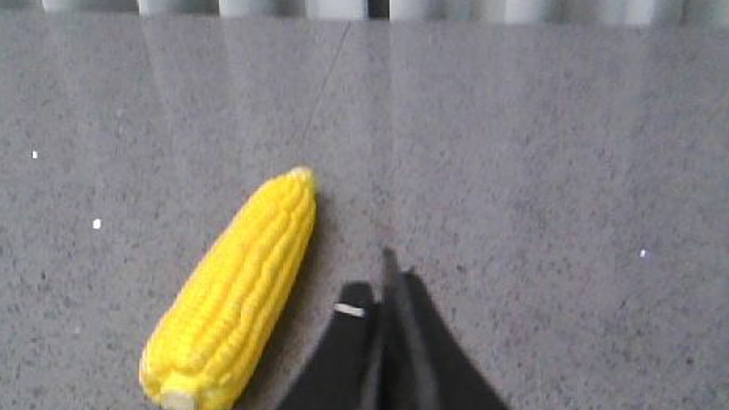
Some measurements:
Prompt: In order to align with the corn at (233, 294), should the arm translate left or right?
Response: Left

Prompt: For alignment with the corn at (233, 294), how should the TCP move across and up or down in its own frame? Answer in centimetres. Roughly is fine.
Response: 7 cm left, 13 cm down

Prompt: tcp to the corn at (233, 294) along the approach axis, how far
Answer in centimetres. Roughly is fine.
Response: About 22 cm

